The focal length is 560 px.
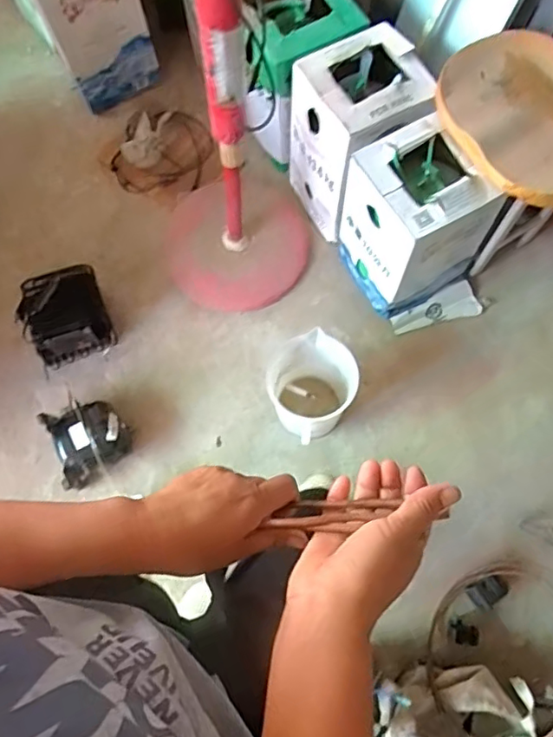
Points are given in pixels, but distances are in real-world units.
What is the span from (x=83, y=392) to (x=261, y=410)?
0.464m

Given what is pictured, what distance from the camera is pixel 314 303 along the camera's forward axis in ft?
4.968

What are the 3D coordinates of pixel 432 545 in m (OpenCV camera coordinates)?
(0.365, 0.416, 1.321)

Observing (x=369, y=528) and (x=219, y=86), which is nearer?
(x=369, y=528)

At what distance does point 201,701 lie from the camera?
1.248ft

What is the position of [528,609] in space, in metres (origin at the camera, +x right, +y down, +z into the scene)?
(0.542, 0.520, 1.212)

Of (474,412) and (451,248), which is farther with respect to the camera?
(474,412)

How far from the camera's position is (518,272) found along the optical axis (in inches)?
58.58

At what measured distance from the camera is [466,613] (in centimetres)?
121.4

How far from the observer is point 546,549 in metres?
1.206

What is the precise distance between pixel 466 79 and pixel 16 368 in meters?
1.268

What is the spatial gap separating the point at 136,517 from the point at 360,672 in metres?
0.176

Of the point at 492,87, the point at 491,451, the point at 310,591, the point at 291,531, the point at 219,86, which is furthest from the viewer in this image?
the point at 491,451

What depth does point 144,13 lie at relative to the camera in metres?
1.527

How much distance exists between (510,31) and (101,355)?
1216mm

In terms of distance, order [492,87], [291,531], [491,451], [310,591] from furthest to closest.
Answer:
[491,451] > [492,87] > [291,531] > [310,591]

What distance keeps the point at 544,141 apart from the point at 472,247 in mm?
262

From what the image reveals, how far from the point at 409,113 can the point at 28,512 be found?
1139 millimetres

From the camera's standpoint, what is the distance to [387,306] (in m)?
1.413

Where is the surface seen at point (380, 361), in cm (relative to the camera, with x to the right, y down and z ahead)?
(27.4, -1.7, 147.7)

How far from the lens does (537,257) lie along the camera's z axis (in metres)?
1.497

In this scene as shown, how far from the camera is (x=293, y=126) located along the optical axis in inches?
56.59

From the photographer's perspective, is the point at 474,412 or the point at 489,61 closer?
the point at 489,61
